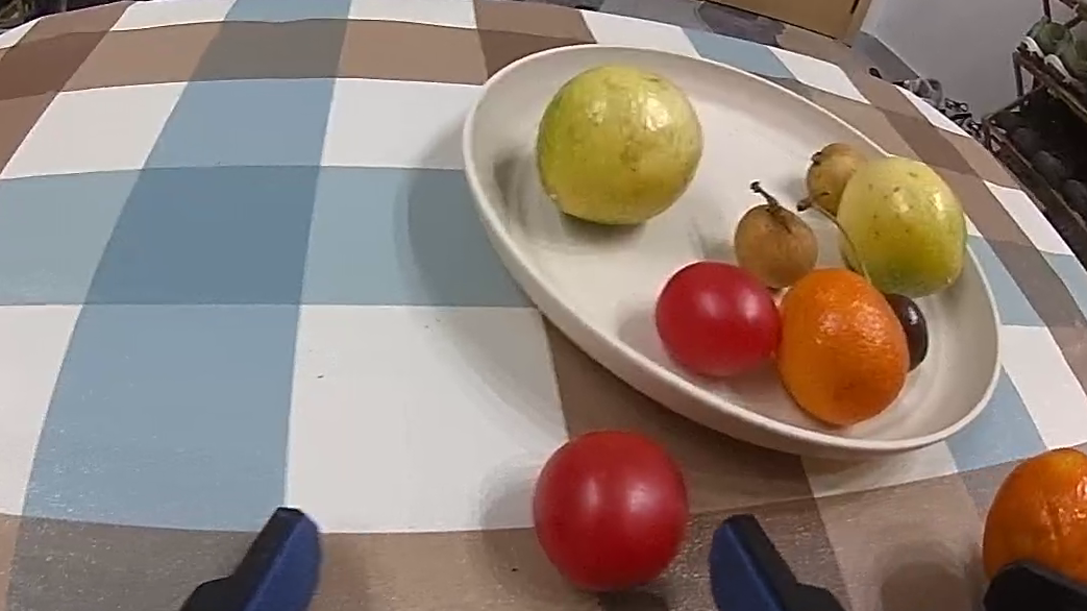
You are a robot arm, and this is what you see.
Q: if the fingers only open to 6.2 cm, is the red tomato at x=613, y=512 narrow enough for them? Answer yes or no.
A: yes
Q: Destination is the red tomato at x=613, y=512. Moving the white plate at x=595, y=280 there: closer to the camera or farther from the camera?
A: closer
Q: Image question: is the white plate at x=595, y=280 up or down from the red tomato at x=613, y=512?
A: up
